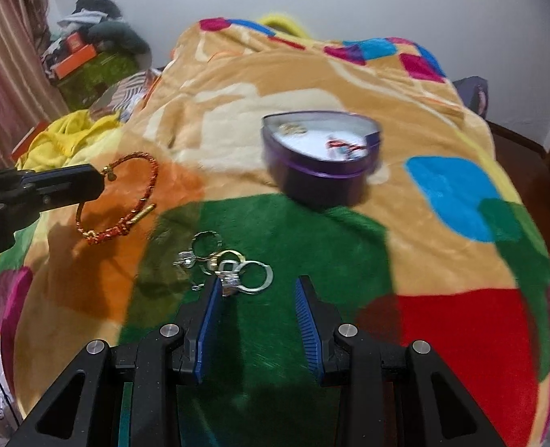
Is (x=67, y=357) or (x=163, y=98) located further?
(x=163, y=98)

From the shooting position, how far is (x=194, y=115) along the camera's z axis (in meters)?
0.265

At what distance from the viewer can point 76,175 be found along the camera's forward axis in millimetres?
101

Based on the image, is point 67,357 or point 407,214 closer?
point 67,357

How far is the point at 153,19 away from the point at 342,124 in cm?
169.3

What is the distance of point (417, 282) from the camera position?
123 millimetres

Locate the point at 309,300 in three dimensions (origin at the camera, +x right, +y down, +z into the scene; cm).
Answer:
(1.4, 3.1, 9.8)

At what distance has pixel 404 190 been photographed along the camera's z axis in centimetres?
17.4

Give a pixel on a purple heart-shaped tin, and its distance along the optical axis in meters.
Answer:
(321, 160), 0.143 meters

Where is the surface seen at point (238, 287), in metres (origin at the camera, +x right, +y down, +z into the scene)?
(-0.020, 0.035, 0.133)

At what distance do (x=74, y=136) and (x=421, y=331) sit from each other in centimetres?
75.5

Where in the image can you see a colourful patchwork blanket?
(444,193)

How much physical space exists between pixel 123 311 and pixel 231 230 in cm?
8.6

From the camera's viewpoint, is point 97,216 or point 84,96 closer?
point 97,216

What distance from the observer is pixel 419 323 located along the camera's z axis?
10.9 cm

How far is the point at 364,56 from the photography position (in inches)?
21.30

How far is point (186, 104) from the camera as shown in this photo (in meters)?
0.281

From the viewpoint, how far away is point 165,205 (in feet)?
0.573

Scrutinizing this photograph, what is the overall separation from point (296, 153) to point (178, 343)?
0.124 m
